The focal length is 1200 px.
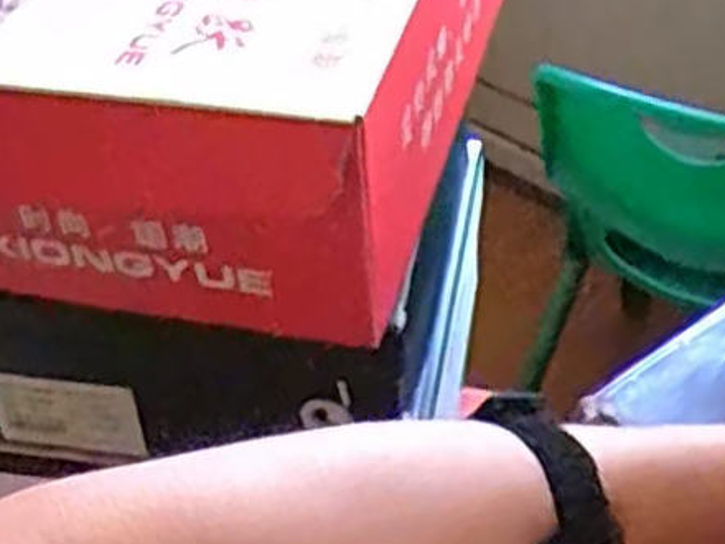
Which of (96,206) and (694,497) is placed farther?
(96,206)

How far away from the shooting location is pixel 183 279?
0.512m

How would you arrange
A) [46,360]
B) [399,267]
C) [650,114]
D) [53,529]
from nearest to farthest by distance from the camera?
[53,529] → [399,267] → [46,360] → [650,114]

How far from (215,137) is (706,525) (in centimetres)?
22.0

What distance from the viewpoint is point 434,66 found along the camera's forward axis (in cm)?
54.4

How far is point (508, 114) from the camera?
1.670 metres

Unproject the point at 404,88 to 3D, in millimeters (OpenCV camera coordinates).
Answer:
(17, -75, 488)

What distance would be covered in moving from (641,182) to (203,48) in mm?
699

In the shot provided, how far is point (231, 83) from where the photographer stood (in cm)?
45.4

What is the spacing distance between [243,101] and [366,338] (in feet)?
0.394

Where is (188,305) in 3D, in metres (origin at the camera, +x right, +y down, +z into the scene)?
(-0.077, 0.015, 0.527)

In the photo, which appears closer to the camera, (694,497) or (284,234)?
(694,497)

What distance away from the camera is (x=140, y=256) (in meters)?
0.506

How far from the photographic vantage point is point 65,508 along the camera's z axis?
0.286m

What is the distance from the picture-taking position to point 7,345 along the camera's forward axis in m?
0.572

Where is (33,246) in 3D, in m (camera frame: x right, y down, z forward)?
(-0.147, -0.011, 0.527)

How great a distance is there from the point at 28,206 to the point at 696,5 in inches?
46.38

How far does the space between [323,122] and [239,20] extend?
0.088m

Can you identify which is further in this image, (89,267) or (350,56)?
(89,267)

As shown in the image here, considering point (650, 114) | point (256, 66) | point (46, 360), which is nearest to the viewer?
point (256, 66)

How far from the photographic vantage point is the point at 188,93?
1.479 ft

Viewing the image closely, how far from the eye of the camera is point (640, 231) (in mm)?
1155

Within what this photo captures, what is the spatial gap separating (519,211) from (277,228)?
106.7 cm
